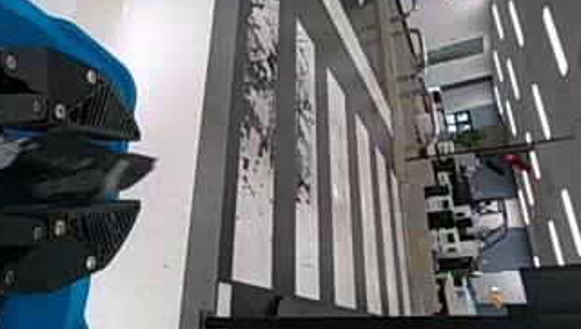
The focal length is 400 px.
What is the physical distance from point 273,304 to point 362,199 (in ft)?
7.755

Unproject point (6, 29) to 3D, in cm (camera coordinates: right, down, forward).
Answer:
(-19.6, -9.3, 25.8)

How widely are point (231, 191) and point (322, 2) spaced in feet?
9.615

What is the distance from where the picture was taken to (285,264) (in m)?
2.388

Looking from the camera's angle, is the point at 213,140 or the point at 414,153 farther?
the point at 414,153

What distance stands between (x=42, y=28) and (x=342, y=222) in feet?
11.067

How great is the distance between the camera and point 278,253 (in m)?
2.329

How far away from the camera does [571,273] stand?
125.7 centimetres

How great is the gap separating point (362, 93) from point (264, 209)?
11.085 feet

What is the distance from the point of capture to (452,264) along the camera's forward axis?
9.172m

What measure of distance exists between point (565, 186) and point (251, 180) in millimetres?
7062

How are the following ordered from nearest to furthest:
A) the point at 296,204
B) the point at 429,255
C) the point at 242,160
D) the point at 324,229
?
1. the point at 242,160
2. the point at 296,204
3. the point at 324,229
4. the point at 429,255

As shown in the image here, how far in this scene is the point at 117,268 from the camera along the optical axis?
1.197ft

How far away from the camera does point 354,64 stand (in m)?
5.074

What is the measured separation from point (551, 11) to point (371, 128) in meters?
3.593

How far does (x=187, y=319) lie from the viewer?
1.538 meters

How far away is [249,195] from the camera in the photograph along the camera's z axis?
2124 millimetres

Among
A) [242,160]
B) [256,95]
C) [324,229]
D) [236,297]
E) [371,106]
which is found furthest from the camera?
[371,106]

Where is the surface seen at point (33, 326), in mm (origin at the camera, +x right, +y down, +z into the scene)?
(-167, 105, 243)

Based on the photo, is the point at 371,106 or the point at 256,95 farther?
the point at 371,106

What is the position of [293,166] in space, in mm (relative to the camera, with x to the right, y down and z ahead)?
(12, 13, 2728)

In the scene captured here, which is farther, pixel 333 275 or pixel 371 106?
pixel 371 106

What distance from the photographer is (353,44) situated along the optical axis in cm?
519.1
